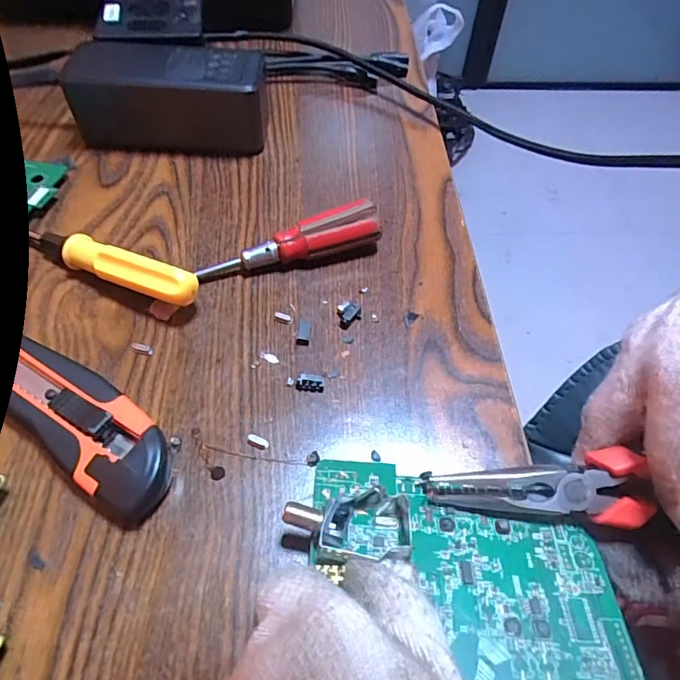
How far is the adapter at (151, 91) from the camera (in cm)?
36.3
